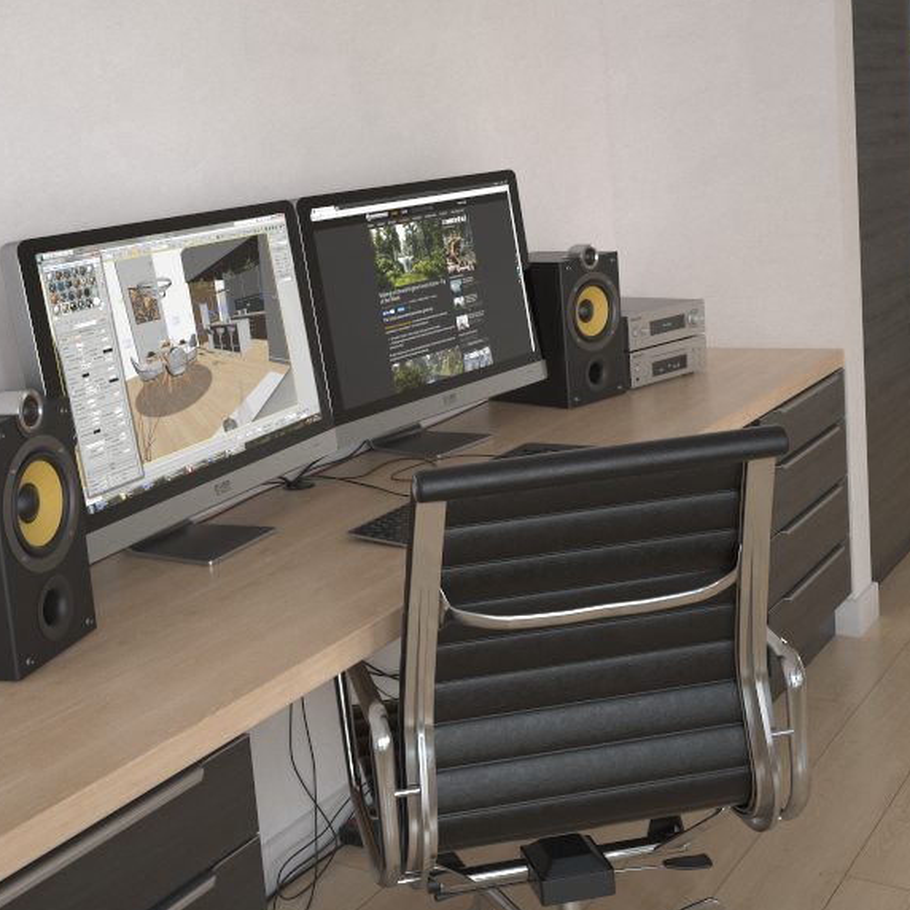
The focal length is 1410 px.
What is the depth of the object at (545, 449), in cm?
265.7
